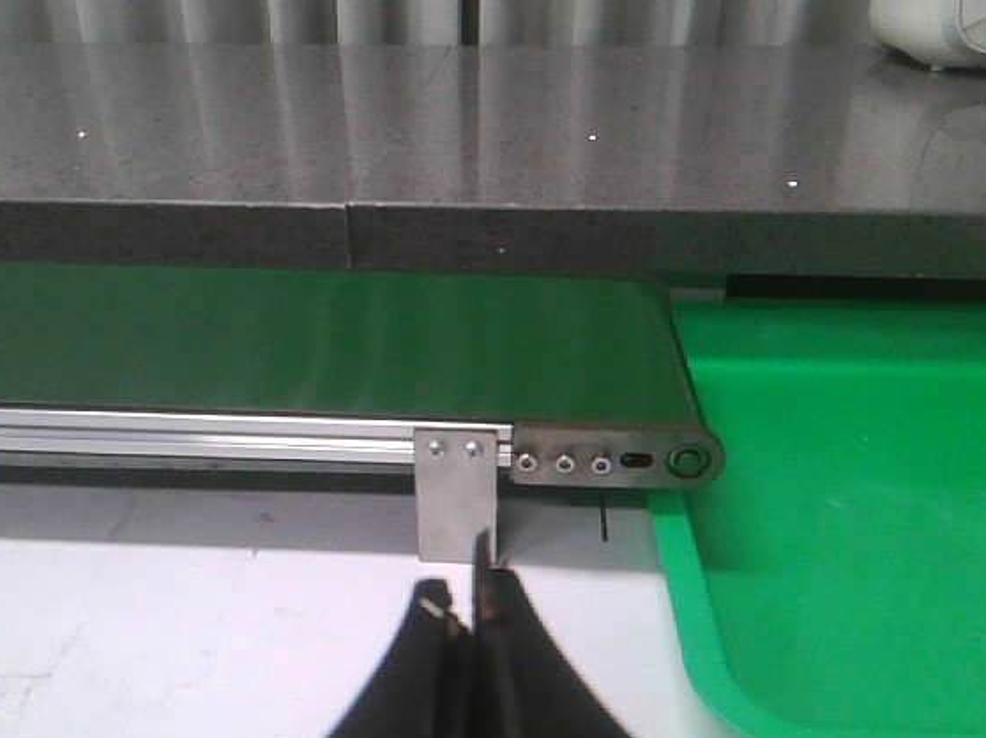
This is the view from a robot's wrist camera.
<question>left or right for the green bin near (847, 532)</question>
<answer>right</answer>
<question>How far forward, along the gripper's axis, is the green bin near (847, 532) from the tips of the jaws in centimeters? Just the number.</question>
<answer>24.5</answer>
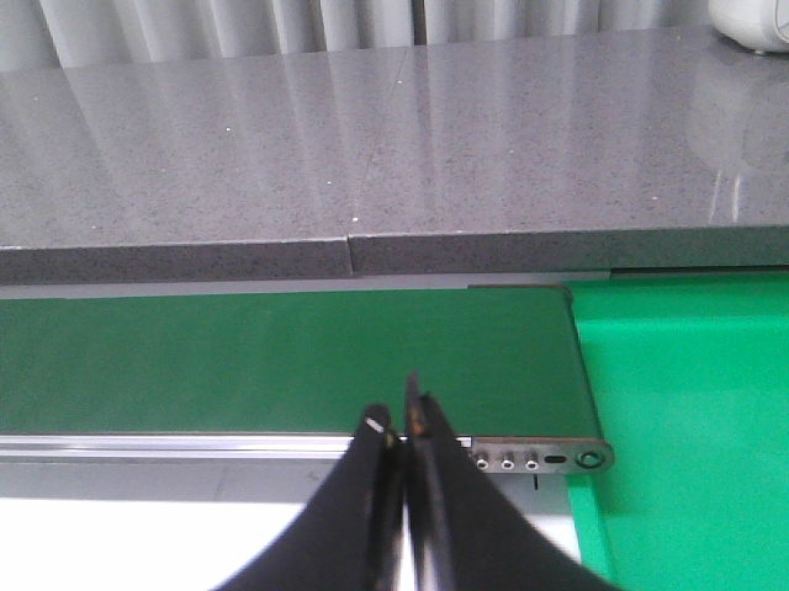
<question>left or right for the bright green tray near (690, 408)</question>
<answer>right</answer>
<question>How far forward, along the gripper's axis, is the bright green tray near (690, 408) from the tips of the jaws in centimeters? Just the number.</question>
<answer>29.5</answer>
